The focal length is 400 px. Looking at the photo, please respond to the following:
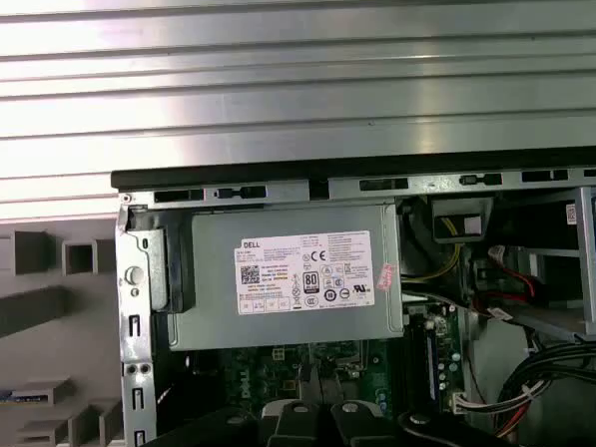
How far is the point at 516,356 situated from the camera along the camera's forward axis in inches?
14.73

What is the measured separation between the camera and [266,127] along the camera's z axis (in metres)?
0.387

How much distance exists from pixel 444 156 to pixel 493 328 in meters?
0.235

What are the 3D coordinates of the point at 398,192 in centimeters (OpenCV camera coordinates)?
(5.5, -1.7, 21.8)

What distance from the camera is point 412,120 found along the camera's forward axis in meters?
0.391

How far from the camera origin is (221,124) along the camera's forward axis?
15.20 inches

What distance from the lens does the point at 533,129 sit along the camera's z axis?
39.3 centimetres

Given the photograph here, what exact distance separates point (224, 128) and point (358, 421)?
332mm

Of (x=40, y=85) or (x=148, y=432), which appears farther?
(x=40, y=85)

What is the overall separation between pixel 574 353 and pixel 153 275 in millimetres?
312

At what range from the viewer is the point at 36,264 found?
0.356m

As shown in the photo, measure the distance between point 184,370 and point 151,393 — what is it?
2.75 inches

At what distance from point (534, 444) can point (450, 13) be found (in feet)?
1.415

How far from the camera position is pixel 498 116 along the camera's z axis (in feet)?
1.290

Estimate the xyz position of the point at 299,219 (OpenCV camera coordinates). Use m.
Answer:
(0.001, -0.003, 0.224)

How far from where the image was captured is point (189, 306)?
0.218 m

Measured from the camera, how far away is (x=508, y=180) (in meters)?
0.220

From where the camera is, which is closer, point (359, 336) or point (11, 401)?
point (359, 336)

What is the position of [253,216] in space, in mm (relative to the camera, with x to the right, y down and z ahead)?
(-25, -4, 223)

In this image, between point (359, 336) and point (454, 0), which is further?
point (454, 0)

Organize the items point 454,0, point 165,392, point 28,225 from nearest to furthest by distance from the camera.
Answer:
1. point 165,392
2. point 28,225
3. point 454,0

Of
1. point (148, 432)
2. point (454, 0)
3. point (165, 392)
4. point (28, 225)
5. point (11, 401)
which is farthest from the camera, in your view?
point (454, 0)

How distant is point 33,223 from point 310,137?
0.920ft
